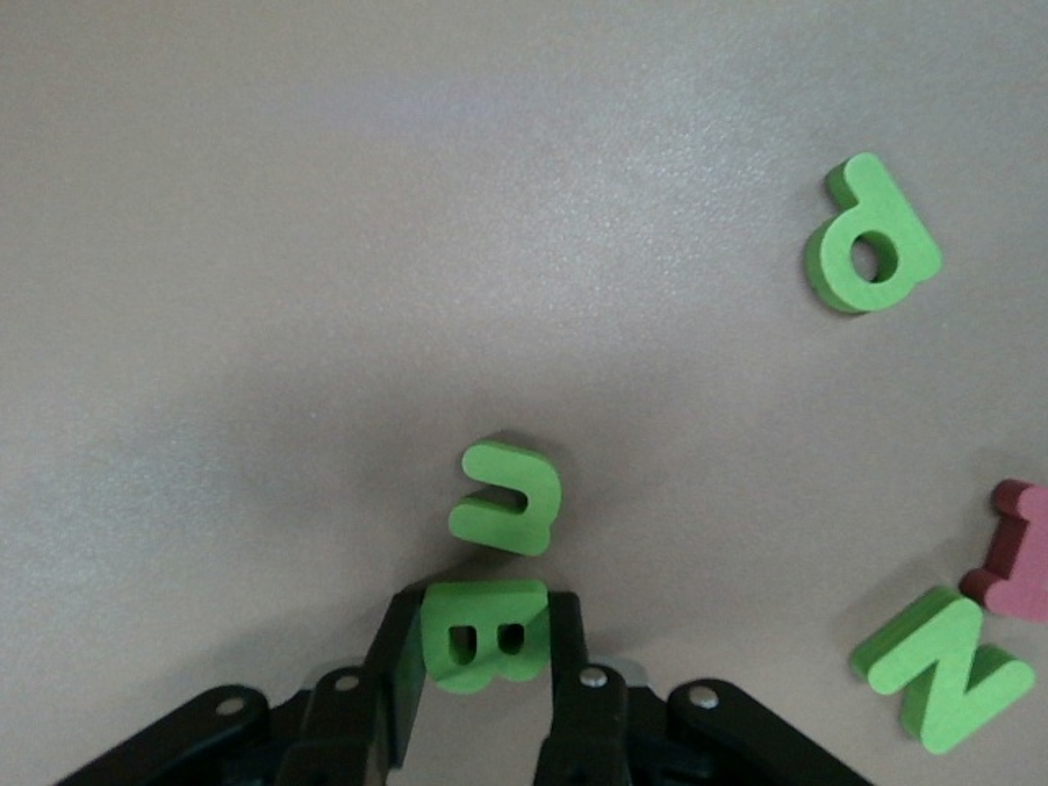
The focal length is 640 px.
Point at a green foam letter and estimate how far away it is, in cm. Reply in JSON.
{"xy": [878, 216], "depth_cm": 13.9}
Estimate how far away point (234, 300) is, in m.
0.148
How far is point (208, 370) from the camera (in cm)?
15.0
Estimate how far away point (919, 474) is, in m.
0.152
